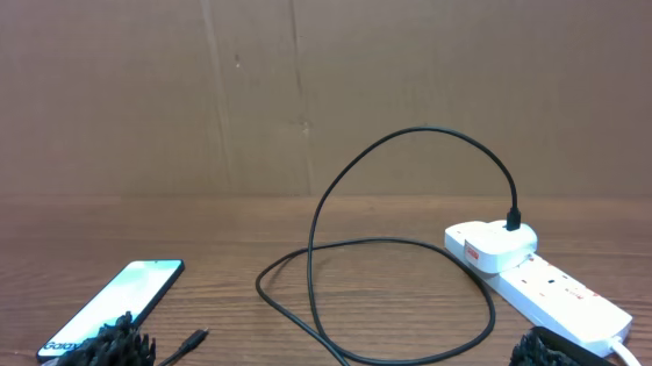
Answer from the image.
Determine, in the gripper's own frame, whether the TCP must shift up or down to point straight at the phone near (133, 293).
Down.
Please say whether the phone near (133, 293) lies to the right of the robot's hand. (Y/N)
N.
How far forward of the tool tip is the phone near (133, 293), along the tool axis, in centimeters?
Approximately 27.1 cm.
